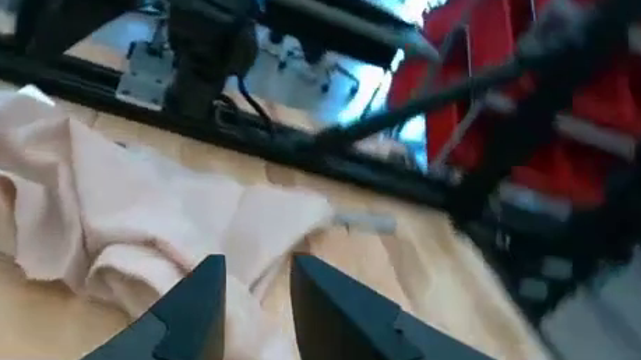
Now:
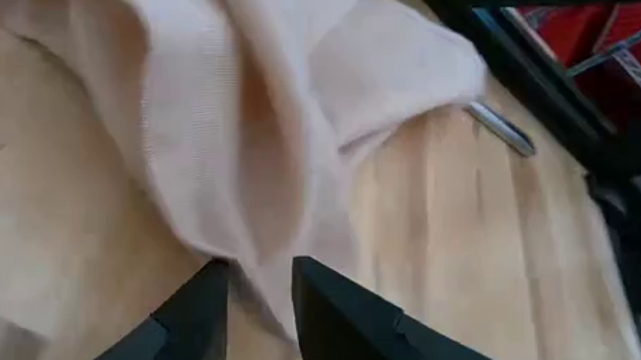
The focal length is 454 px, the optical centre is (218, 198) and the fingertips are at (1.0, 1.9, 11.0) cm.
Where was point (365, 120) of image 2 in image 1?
[260, 267]
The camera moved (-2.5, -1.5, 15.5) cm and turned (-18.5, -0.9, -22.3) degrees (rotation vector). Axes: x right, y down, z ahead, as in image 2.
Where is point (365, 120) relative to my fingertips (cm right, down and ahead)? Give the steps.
In image 1: (260, 267)
Lens distortion: small
Without the rotation = (260, 267) rotated by (18.5, 0.9, 22.3) degrees = (266, 135)
Shift in x = 266 - 365 = -99 px
Pixels from centre = 266 - 218 = 48 px
Depth = (focal length * move right - pixels from centre * move ahead) / shift = (454 * (-2.5) - 48 * 15.5) / (-99) = (-1135 - 744) / (-99) = -1879 / (-99) = 19.0 cm
Right of the camera = (x - centre x) * depth / focal length = (365 - 218) * 19.0 / 454 = 6.2 cm
Down from the camera = (y - centre y) * depth / focal length = (120 - 198) * 19.0 / 454 = -3.3 cm
From the fingertips = (right, down, depth) - fingertips = (6.2, -3.3, 19.0) - (1.0, 1.9, 11.0) = (5.2, -5.2, 8.0) cm
Between the fingers? no
